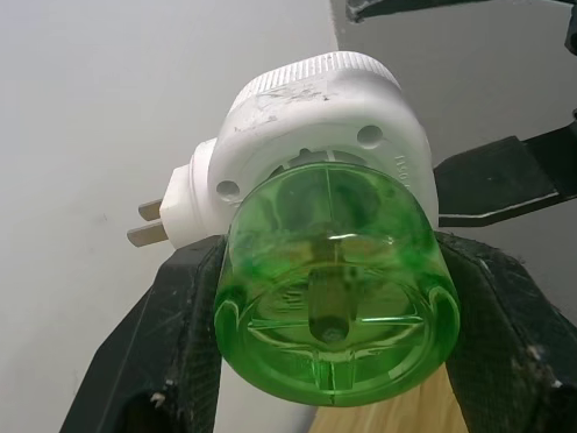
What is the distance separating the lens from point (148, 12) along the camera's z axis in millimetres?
265

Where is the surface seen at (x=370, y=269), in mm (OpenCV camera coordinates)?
(13, 8, 73)

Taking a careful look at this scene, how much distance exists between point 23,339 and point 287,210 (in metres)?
0.153

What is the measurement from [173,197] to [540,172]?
0.109 meters

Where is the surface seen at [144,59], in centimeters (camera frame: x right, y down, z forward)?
(-8.2, -8.9, 25.9)

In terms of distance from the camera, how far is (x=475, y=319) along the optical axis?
0.073 metres

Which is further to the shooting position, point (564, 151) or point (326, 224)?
point (564, 151)

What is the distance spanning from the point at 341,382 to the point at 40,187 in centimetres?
16.7

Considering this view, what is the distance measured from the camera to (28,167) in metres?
0.192

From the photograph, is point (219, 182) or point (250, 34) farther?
point (250, 34)

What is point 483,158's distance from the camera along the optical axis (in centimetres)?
14.3

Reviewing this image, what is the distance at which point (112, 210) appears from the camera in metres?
0.227

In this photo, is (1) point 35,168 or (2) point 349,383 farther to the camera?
(1) point 35,168

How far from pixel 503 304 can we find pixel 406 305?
15 millimetres

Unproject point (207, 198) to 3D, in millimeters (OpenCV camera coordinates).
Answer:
(-19, -4, 106)

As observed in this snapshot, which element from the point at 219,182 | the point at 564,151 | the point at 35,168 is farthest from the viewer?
the point at 35,168

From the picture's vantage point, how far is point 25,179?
0.190m

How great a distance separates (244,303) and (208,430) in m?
0.021

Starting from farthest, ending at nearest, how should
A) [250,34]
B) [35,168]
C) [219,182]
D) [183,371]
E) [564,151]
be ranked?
[250,34] → [35,168] → [564,151] → [219,182] → [183,371]

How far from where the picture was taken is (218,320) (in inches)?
3.00

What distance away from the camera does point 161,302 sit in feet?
0.230

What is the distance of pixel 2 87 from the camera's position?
185mm

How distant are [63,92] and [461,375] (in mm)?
206
